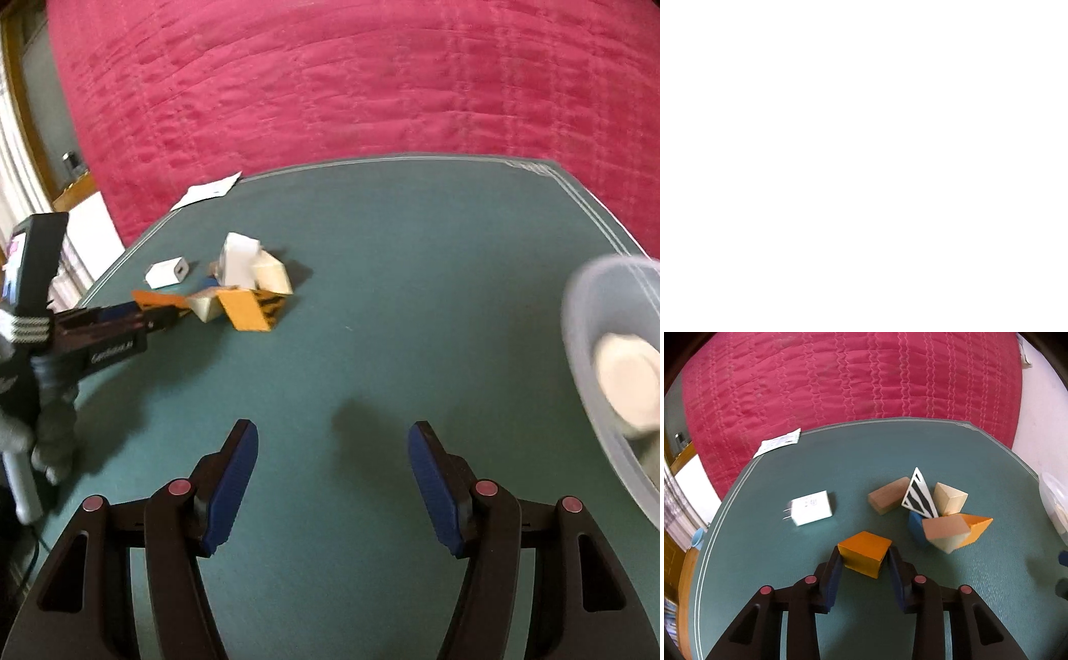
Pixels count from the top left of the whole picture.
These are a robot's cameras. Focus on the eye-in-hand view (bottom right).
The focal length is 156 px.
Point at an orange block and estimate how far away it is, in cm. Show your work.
Location: (866, 560)
Endpoints: (840, 541), (883, 560)
Span in pixels = sqrt((883 - 840)^2 + (560 - 541)^2) = 47 px
True span ≈ 3.1 cm
Depth = focal length * true span / span in pixels = 156 * 3.1 / 47 = 10.3 cm
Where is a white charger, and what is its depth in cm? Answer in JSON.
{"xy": [811, 507], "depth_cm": 16.2}
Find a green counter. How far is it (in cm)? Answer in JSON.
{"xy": [841, 458], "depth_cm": 27.1}
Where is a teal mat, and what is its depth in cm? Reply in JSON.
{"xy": [866, 463], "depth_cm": 25.2}
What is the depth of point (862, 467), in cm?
24.5
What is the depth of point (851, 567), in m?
0.110
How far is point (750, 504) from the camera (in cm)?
20.9
